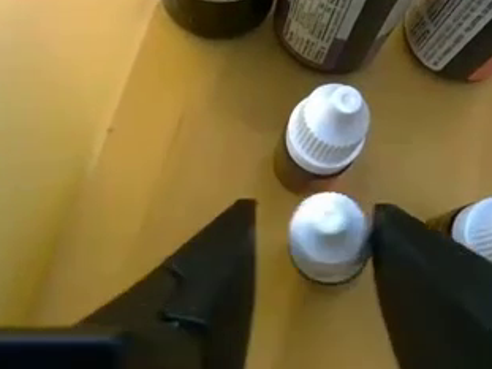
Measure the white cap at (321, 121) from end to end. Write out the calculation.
Actual size ~ 1.7 cm
Endpoints: (301, 101), (356, 156)
Apparent size = sqrt((356 - 301)**2 + (156 - 101)**2) = 78 px
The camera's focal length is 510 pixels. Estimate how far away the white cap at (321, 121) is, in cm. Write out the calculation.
Distance = focal length * actual size / apparent size = 510 * 1.7 / 78 = 11.1 cm
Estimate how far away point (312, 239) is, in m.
0.106
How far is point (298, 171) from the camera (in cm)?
12.7
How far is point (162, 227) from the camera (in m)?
0.136
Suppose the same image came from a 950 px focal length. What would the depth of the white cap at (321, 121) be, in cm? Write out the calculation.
Distance = focal length * actual size / apparent size = 950 * 1.7 / 78 = 20.7 cm
